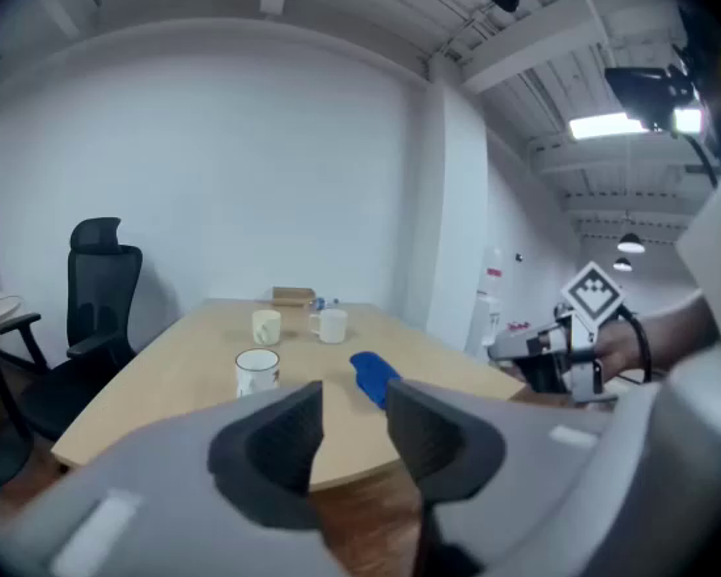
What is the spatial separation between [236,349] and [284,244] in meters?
0.69

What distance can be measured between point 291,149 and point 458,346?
176.4 cm

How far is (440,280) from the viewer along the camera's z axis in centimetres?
122.6

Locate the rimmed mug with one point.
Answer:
(258,369)

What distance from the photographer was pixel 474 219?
4.210ft

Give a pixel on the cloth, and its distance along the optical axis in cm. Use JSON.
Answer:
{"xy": [369, 376], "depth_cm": 40.2}

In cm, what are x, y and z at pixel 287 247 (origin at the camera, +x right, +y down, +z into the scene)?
(-39.9, -22.3, 101.6)

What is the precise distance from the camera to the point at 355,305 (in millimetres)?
1175

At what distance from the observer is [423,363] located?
0.56 m

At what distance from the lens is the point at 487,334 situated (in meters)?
1.58

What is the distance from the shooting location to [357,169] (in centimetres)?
109.8

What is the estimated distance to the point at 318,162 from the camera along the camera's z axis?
0.99 meters

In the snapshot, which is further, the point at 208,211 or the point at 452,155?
the point at 452,155

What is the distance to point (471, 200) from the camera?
1246 millimetres

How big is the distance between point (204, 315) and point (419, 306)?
120.8 cm

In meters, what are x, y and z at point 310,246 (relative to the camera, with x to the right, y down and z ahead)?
(-0.279, -0.238, 1.072)

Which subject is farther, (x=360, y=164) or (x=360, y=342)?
(x=360, y=164)

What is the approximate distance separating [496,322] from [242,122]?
239.8 cm

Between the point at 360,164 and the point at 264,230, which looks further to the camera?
the point at 360,164
